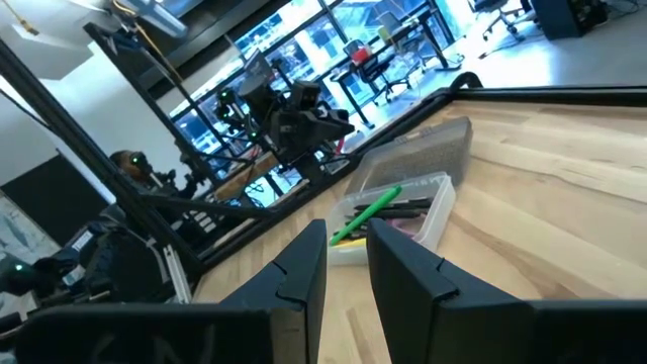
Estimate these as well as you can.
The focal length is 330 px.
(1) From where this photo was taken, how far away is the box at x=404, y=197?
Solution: 48.9 cm
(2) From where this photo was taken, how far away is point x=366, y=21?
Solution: 404.9 cm
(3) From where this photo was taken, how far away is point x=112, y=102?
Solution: 370.4 cm
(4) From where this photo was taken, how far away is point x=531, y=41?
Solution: 354.0 cm
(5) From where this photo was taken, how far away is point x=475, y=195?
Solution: 41.2 cm
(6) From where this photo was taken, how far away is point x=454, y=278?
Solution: 6.7 cm
